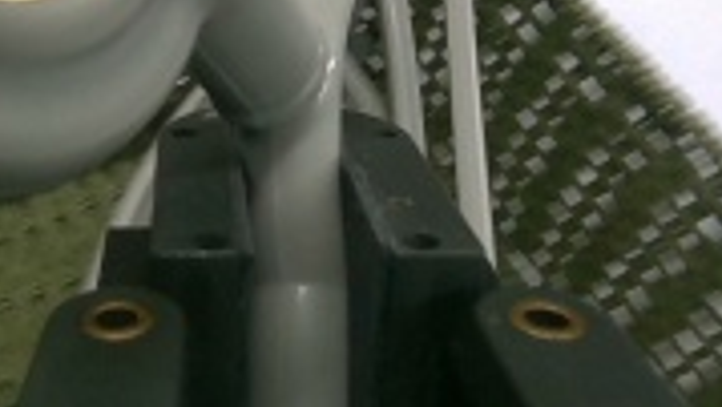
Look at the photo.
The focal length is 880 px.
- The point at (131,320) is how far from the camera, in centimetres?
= 7.2
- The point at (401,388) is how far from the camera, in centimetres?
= 8.4
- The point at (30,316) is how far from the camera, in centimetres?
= 30.3
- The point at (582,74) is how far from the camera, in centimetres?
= 26.9
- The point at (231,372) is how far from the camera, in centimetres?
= 8.1
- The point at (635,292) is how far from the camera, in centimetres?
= 28.4
